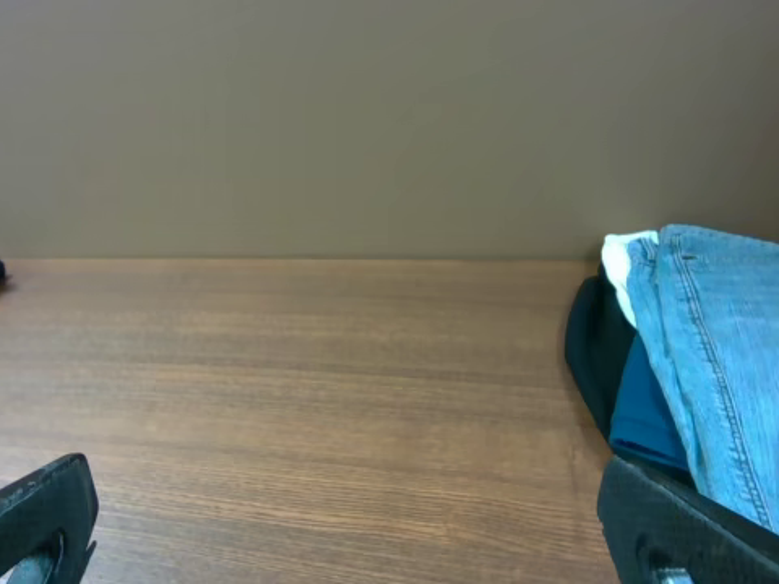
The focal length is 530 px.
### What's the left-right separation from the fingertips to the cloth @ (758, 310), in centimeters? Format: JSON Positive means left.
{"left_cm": -30.2}

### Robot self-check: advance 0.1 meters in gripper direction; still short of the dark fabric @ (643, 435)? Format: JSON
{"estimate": true}

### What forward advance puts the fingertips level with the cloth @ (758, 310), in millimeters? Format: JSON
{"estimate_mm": 285}

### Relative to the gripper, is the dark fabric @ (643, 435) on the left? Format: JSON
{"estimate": false}

